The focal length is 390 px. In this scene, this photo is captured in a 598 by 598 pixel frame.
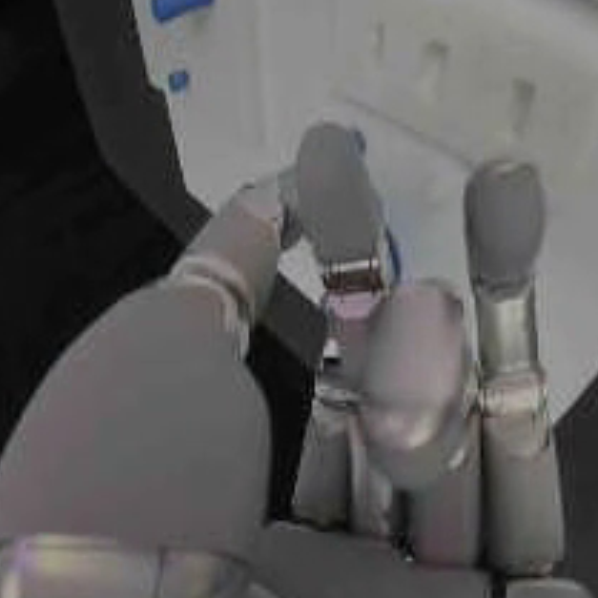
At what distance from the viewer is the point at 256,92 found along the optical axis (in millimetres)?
231

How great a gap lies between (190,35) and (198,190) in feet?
0.545

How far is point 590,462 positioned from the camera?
0.616ft

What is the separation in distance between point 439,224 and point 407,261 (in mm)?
34

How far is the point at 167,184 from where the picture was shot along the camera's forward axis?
1.552 ft

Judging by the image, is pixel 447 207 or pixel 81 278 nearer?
pixel 447 207

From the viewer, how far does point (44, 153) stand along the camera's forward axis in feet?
3.640

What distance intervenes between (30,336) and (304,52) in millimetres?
877

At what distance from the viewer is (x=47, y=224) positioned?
1.005 meters

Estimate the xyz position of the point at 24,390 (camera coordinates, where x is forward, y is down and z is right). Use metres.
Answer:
(0.696, 0.155, -0.585)

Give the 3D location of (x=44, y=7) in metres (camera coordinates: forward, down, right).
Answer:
(0.832, -0.660, -0.707)

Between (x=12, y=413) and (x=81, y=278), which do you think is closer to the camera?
(x=12, y=413)

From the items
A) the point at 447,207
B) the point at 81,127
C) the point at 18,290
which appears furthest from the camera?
the point at 81,127

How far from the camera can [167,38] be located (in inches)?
10.18

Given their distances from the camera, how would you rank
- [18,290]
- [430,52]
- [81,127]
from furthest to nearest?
[81,127] > [18,290] > [430,52]

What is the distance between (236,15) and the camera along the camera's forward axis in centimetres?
19.6

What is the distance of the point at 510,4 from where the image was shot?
0.110 meters

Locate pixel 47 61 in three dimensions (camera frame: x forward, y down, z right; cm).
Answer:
(93.7, -57.5, -75.0)

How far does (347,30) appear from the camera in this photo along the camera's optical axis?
0.522 ft

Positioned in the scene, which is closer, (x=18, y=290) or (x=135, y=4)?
(x=135, y=4)

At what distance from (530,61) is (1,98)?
51.18 inches

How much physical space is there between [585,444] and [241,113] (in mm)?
270

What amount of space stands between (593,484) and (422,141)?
19.9cm
